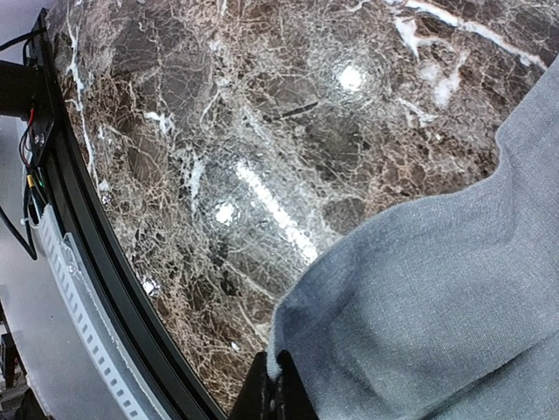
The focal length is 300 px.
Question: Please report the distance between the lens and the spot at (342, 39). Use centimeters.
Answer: Approximately 11.3 cm.

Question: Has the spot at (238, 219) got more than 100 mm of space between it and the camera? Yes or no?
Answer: Yes.

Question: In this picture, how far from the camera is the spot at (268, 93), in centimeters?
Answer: Approximately 13.0 cm.

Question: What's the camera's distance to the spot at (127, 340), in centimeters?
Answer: Approximately 18.9 cm.

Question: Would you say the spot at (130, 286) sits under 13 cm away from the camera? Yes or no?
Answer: No.

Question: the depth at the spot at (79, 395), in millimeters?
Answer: Approximately 249 mm.

